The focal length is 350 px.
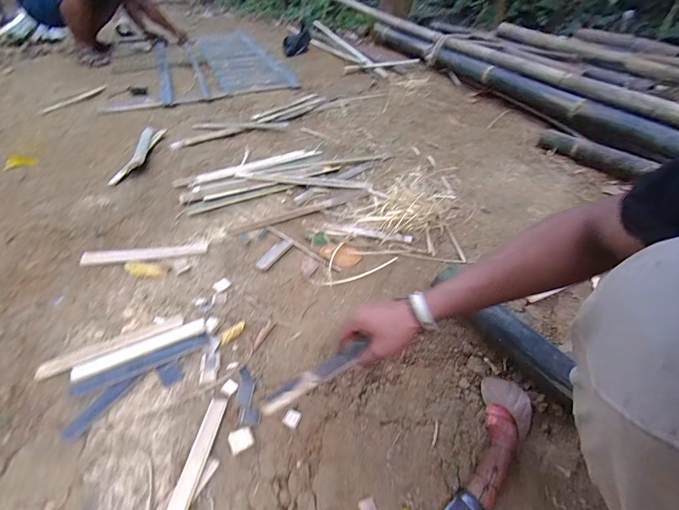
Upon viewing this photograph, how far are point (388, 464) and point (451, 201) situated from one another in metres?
0.651

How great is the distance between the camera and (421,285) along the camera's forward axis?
73.2 cm

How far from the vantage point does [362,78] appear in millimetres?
1984

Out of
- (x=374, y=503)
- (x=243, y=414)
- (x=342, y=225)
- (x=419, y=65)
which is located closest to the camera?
(x=374, y=503)

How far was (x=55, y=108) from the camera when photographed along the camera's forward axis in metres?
1.668

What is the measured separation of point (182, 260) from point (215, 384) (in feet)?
1.103

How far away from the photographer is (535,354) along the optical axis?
527 mm

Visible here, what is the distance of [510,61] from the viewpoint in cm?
154.3

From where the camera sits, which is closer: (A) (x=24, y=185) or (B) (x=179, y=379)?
(B) (x=179, y=379)

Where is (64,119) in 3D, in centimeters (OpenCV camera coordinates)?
(-120.5, -59.3, 152.6)

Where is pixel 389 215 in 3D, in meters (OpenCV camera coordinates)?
(0.117, -0.093, 0.820)

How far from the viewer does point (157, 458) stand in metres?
0.478

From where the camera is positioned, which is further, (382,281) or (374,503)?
(382,281)

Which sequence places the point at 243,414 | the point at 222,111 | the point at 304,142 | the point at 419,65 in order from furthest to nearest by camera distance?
the point at 419,65, the point at 222,111, the point at 304,142, the point at 243,414

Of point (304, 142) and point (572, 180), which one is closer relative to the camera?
point (572, 180)

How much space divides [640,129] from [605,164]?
12.0cm

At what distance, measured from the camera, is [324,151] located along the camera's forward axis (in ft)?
3.867

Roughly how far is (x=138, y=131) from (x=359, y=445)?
1.491m

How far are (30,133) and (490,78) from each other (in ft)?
6.417

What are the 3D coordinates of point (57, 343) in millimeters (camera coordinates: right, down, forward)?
(-498, 156, 614)

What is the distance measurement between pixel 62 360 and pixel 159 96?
1408 millimetres

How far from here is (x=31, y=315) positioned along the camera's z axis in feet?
2.159

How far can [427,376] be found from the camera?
57.4 cm
